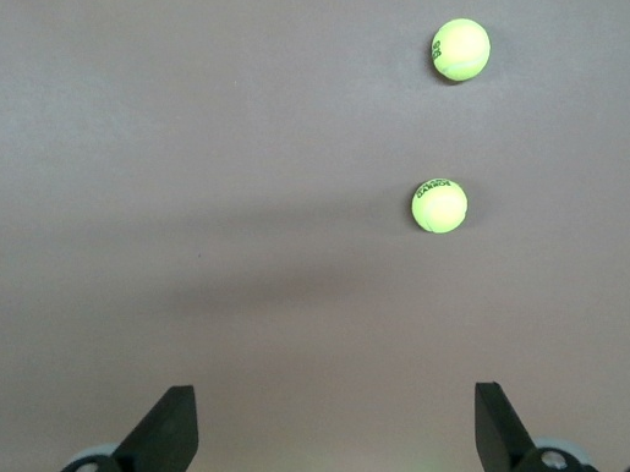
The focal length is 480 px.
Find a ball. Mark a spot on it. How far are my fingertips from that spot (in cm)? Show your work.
Where the fingertips would meet: pixel (336, 391), depth ≈ 16.4 cm
Ball: pixel (460, 43), depth ≈ 53.4 cm
Ahead = object depth - fingertip depth = 53.4 - 16.4 = 37.0 cm
Right of the fingertips ≈ 11.6 cm
Down from the fingertips ≈ -25.9 cm
Distance = √(ahead² + right² + down²) = √(37.0² + 11.6² + (-25.9)²) = 46.6 cm
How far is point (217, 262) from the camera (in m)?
0.648
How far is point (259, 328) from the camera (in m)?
0.665
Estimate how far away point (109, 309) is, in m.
0.665
